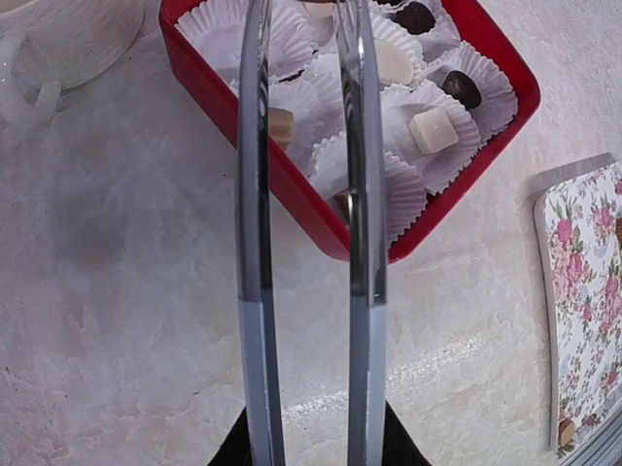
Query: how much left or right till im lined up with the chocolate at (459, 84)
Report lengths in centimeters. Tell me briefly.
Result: Best guess: 10.4 cm to the right.
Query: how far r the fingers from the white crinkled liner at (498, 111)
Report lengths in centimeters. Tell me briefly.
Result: roughly 23.3 cm
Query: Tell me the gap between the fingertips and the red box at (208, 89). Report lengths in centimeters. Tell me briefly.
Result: It's 14.3 cm.
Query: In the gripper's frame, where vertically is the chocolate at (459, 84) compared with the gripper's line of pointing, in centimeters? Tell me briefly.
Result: That's 8.8 cm up, gripper frame.
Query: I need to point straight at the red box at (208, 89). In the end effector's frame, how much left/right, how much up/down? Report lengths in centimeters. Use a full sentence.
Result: The gripper should go 5.1 cm to the left and 8.3 cm up.
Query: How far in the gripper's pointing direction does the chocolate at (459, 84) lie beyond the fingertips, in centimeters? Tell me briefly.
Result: The chocolate at (459, 84): 17.4 cm.
